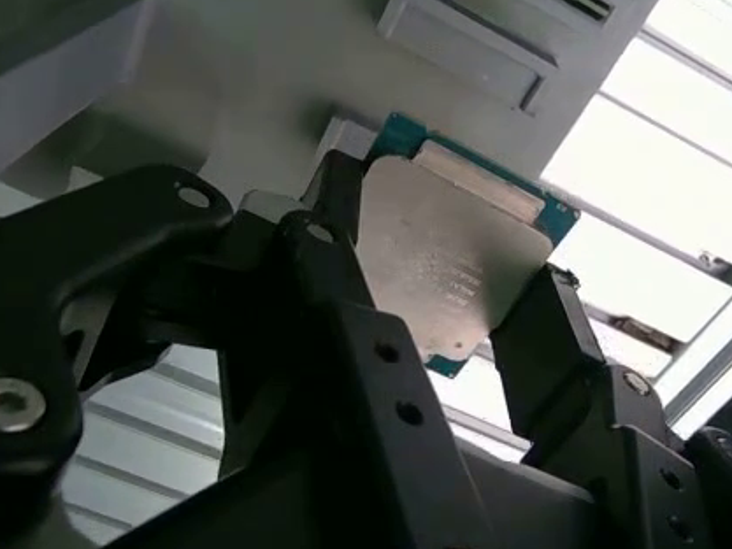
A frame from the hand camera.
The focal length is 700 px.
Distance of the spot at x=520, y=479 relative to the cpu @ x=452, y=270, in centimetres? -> Around 6.5 cm.
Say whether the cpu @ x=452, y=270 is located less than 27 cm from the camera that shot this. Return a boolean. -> True
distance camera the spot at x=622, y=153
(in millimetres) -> Close to 245 mm.
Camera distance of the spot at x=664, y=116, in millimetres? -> Looks like 238 mm.
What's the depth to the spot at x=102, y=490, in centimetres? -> The depth is 36.6 cm.
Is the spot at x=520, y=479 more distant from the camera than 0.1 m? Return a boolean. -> False
